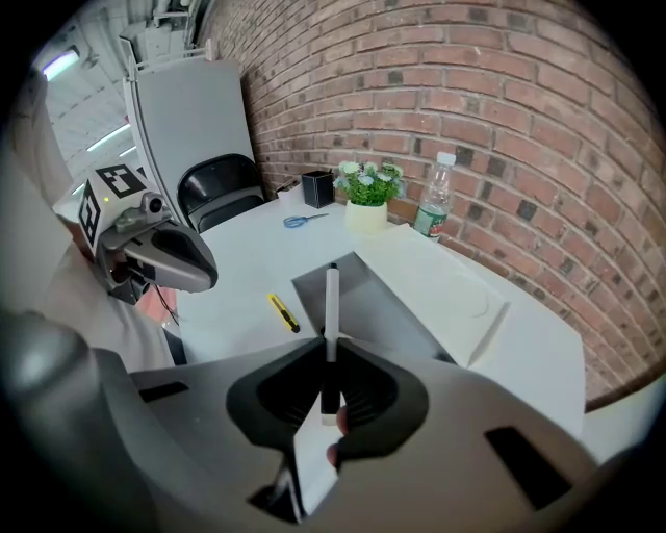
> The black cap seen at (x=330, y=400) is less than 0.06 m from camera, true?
No
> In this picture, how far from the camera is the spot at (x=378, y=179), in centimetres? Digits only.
35
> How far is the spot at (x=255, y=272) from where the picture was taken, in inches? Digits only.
13
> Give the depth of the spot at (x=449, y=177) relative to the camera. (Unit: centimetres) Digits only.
23
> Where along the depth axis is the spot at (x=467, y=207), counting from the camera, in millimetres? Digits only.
305
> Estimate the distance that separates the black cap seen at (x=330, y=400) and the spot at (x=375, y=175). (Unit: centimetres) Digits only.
43
